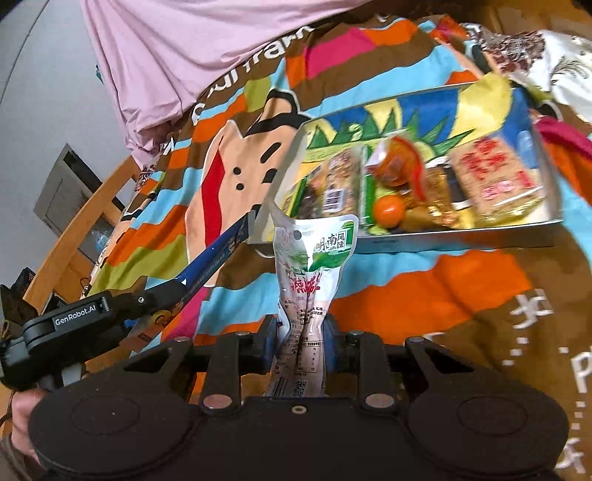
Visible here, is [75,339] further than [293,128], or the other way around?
[293,128]

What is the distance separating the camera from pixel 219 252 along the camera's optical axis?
250mm

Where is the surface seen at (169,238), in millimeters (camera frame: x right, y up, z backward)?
(-220, 28, -434)

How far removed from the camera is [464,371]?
0.067 metres

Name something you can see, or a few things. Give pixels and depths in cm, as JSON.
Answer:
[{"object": "wrapped snack packets", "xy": [496, 185], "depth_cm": 20.1}, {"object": "blanket", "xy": [426, 296], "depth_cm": 21.0}, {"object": "shallow metal tray", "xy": [463, 234], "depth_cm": 19.4}, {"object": "white-green pouch", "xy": [315, 266], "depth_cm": 13.5}]

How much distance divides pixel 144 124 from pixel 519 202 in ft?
2.928

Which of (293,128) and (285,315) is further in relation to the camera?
(293,128)

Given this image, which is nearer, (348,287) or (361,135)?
(348,287)

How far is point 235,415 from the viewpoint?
2.04 inches

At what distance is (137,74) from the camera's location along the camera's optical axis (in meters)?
0.649

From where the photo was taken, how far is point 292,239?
5.44 inches

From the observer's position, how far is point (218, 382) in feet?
0.208

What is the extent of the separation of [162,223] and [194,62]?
1.740 ft

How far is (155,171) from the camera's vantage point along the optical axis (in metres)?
0.662

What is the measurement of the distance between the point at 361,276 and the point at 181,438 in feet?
0.790

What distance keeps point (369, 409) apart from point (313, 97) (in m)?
0.513

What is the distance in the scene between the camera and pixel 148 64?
652mm

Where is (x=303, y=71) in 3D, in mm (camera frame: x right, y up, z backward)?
(8, 357, -454)
